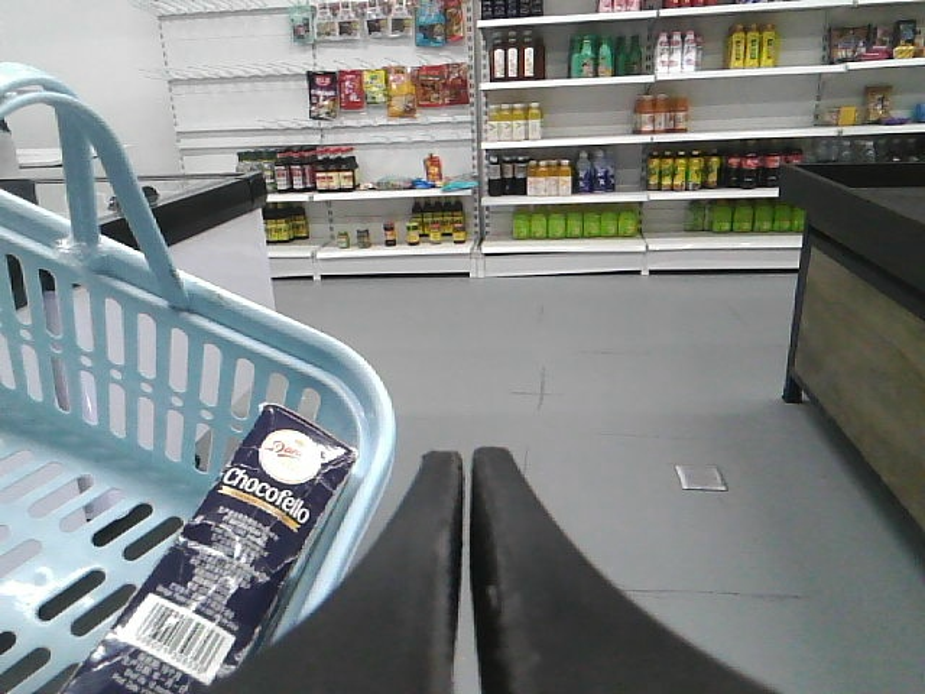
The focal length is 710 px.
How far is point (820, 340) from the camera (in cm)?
199.9
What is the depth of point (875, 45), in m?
3.508
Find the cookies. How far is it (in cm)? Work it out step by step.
Pixel: (218, 571)
Endpoints: (172, 545), (273, 617)
Apparent size = sqrt((273 - 172)^2 + (617 - 545)^2) = 124 px
Physical size: about 4.1 cm
Depth = focal length * physical size / apparent size = 710 * 4.1 / 124 = 23.5 cm
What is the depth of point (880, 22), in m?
3.502
